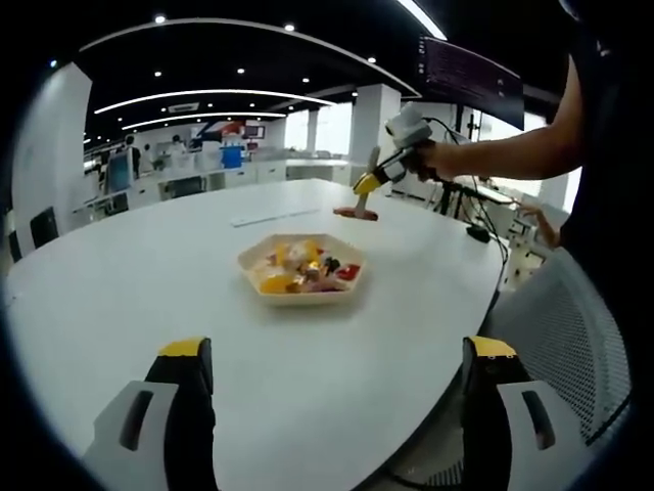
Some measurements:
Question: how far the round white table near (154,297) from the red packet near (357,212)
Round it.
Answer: About 40 cm apart.

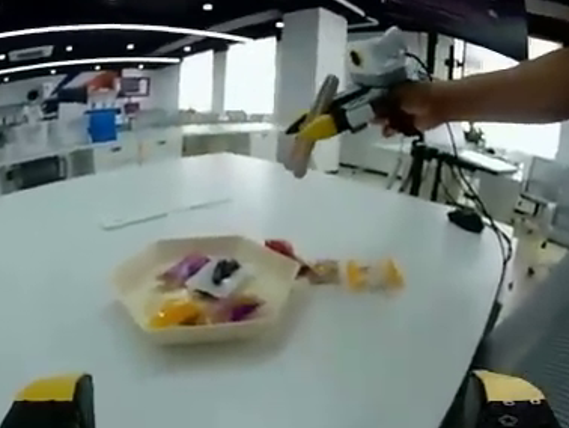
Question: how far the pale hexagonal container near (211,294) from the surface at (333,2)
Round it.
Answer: About 482 cm apart.

